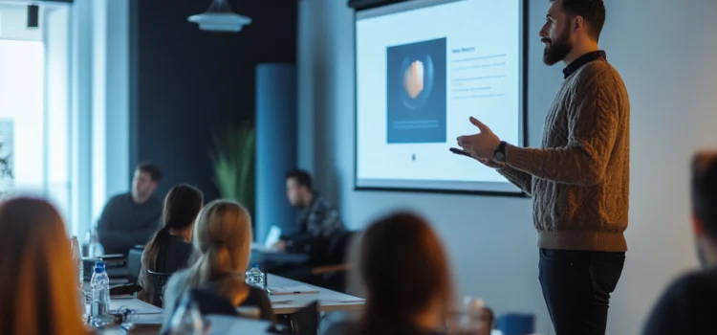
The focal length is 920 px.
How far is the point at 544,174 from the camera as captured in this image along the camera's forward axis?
3141 mm

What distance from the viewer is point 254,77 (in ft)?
29.1

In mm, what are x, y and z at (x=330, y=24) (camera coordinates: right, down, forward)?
(-256, -1297, 8336)

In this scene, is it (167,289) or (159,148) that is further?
(159,148)

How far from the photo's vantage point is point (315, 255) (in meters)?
7.38

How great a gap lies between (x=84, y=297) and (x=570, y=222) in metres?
2.46

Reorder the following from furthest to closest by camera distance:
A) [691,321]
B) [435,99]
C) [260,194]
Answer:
[260,194] → [435,99] → [691,321]

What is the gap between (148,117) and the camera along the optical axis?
831 cm

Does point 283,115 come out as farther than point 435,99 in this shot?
Yes

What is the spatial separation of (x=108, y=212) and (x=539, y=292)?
3553 millimetres

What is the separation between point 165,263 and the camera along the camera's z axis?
4.50 metres

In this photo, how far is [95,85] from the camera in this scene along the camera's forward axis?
28.5 ft

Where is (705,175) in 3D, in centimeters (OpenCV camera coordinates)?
(77, 2, 205)

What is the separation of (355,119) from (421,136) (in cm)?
96

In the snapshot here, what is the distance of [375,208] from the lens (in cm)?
759

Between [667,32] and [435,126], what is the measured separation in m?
2.14

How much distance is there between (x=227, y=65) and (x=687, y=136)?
4923 millimetres

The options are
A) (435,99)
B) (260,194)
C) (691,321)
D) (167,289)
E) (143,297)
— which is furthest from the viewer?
(260,194)

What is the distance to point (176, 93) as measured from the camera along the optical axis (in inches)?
332

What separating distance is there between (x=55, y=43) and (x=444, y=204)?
4.23m

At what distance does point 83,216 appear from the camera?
877 cm

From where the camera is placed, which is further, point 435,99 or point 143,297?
point 435,99

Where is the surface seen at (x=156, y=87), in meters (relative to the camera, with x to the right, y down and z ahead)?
(-1.83, -0.72, 8.34)
